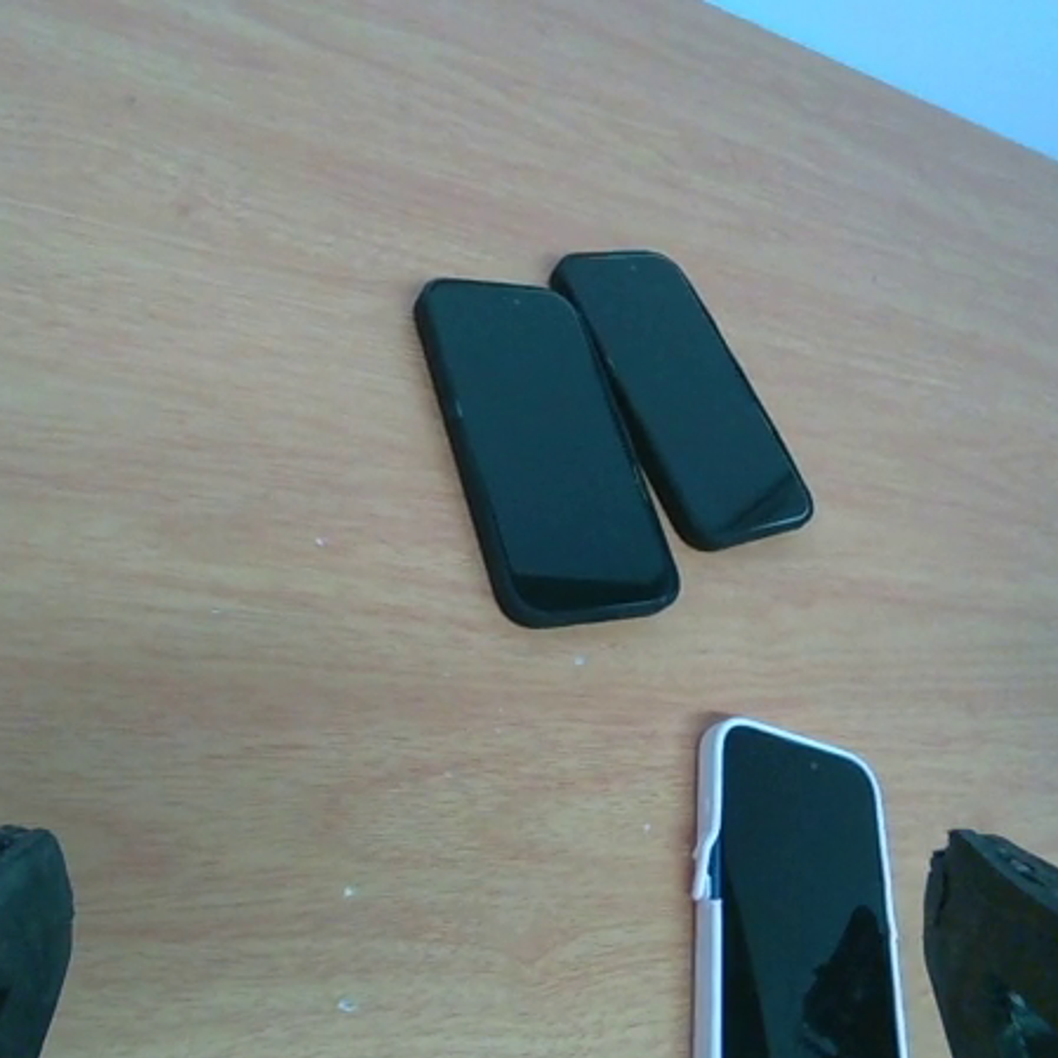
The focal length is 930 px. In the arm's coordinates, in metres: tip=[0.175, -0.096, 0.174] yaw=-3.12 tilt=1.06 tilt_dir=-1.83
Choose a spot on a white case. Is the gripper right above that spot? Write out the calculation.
White case: at (703, 990)
Where the gripper would land: (197, 1008)
Gap right in the picture ≈ 0.149 m
Gap up in the picture ≈ 0.011 m
Picture right, in the arm's axes = (cos(yaw), sin(yaw)) = (cos(-3.12), sin(-3.12)) = (-1.000, -0.022)
Picture up, in the arm's axes = (-sin(yaw), cos(yaw)) = (0.022, -1.000)
Move = gap right × picture right + gap up × picture up = 0.149 × (-1.000, -0.022) + 0.011 × (0.022, -1.000) = (-0.149, -0.014) m
New position = tip + move = (0.175, -0.096) + (-0.149, -0.014) = (0.026, -0.110) m
Distance to move = √((-0.149)² + (-0.014)²) = 0.150 m
Lined up (within 0.02 m)? 0.150 ≥ 0.02, so no
